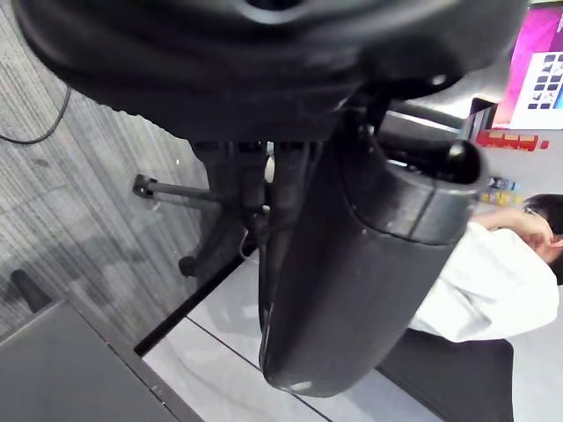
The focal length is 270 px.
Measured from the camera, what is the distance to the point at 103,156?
2.456 feet

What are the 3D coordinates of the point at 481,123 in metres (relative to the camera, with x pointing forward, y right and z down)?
(0.957, 0.664, -0.348)

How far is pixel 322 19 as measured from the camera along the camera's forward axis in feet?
0.128

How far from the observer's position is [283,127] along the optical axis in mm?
68

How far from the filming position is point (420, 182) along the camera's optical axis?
1.75 inches

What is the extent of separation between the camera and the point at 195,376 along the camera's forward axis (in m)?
0.806

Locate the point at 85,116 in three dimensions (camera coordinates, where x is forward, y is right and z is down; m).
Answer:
(0.695, -0.530, -0.270)

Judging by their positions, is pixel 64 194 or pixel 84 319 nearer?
pixel 84 319

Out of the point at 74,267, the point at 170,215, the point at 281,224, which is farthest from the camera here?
the point at 170,215

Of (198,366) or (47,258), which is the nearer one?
(47,258)

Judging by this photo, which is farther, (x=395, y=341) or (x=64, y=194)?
(x=64, y=194)

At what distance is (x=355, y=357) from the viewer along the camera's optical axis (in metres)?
0.066

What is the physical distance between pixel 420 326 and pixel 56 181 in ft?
3.082

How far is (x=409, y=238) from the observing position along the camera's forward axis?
4.8 centimetres

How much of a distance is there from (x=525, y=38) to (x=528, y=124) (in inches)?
10.45

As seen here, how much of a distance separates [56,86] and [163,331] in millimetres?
777

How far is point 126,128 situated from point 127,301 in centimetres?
55.0

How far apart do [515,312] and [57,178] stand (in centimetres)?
107.4

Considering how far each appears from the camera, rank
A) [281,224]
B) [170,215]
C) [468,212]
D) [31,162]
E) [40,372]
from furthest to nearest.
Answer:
[170,215], [31,162], [40,372], [281,224], [468,212]

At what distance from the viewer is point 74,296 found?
0.478 metres

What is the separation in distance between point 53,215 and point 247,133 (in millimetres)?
862

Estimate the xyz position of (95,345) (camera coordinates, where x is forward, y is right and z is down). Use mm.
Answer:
(386, -280, 174)

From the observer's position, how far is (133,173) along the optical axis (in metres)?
0.824
